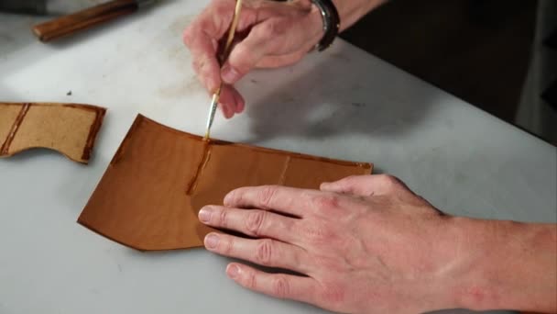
measured depth of the brown leather piece seen at (188, 184) (millimeters): 664
camera-to-surface at (512, 249) distance (millimeters): 587
the surface at (414, 90) distance from the brown leather piece seen at (188, 184) (millimeters): 242
depth at the surface at (459, 134) (millimeters): 740
the surface at (414, 90) camera range (millimeters): 772
camera-to-surface at (112, 71) distance (millimeters): 755
distance between the surface at (112, 71) and the surface at (459, 134) (millimeters): 319
